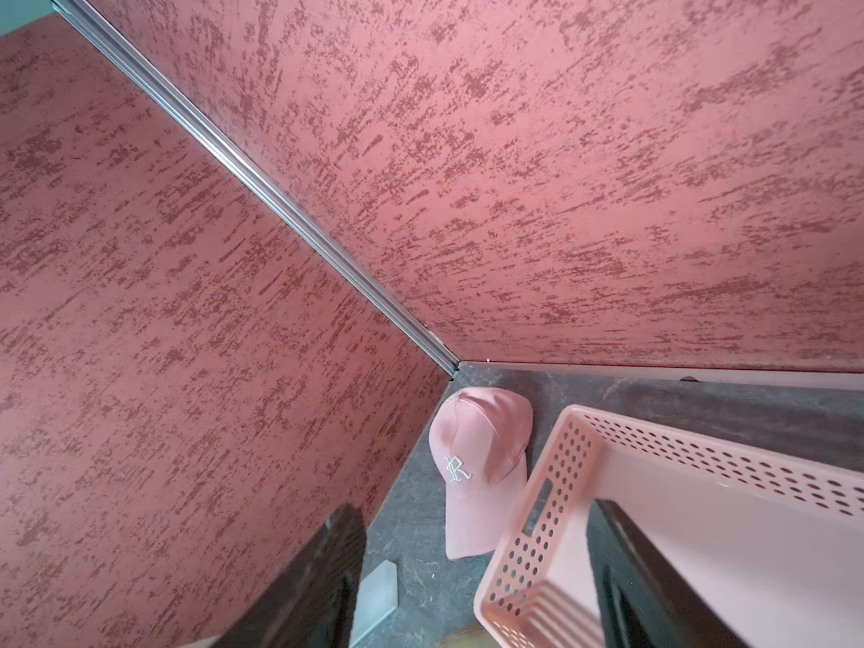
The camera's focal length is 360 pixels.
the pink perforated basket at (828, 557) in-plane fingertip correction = 30.0 centimetres right and 21.8 centimetres down.
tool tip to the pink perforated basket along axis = 12.9 centimetres.
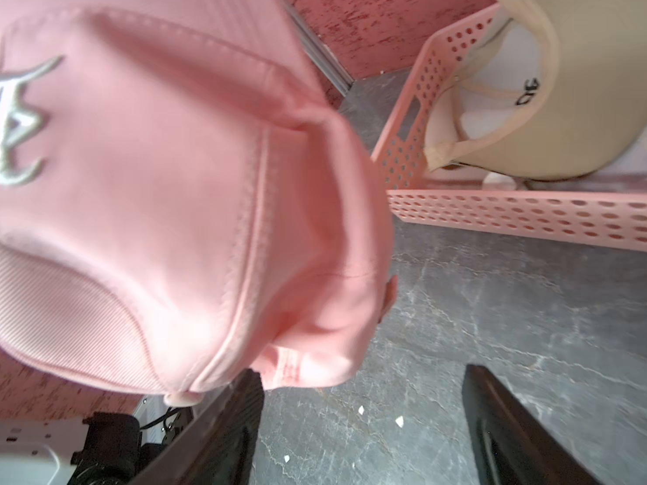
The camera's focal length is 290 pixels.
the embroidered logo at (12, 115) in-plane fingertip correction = 9.7 centimetres left and 7.5 centimetres up.
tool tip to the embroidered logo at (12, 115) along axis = 2.1 centimetres.
